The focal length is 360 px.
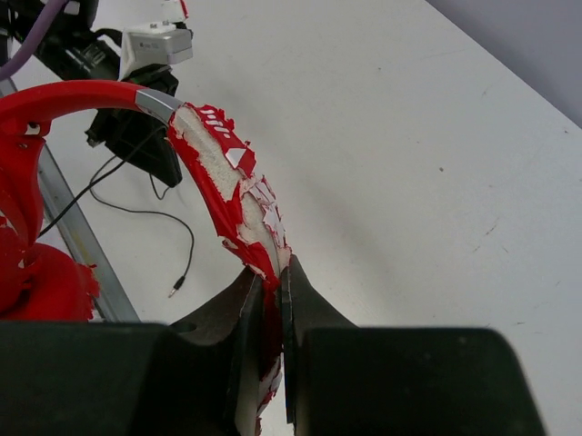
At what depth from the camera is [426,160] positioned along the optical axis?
0.543 m

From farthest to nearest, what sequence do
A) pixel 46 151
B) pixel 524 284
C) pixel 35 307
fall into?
pixel 46 151 → pixel 524 284 → pixel 35 307

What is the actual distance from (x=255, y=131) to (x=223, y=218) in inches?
19.21

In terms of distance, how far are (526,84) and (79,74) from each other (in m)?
0.642

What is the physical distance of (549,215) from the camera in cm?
50.3

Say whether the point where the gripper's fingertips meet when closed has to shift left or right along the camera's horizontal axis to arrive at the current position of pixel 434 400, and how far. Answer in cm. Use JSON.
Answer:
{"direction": "right", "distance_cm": 1.9}

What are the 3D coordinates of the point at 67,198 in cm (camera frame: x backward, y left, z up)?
(-55.6, 35.2, 3.9)

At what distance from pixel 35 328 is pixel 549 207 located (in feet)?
2.027

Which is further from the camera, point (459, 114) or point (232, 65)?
point (232, 65)

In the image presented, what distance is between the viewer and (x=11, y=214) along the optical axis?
0.467 feet

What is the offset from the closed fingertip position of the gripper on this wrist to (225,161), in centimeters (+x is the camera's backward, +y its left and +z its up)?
(3.8, 1.4, 3.6)

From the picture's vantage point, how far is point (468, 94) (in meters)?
0.577

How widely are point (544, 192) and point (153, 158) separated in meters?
0.539

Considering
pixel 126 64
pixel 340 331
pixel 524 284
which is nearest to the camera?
pixel 340 331

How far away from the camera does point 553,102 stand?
565mm

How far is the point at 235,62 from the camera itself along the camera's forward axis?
24.70 inches

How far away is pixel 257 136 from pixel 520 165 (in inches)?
15.94

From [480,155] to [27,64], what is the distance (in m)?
0.810

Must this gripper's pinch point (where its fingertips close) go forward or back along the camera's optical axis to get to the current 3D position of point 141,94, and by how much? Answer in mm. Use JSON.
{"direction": "back", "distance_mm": 32}

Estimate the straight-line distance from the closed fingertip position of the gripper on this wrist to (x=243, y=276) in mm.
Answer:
36

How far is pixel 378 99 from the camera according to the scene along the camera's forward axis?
58.4 centimetres

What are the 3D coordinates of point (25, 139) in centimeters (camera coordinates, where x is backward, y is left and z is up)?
(-14.1, 10.6, 3.4)

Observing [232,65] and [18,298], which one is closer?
[18,298]

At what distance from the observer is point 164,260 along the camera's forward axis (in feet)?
1.682

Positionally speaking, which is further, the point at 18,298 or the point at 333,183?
the point at 333,183

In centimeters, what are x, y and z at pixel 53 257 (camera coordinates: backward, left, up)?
(-16.9, 11.4, -1.6)

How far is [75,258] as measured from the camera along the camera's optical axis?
521mm
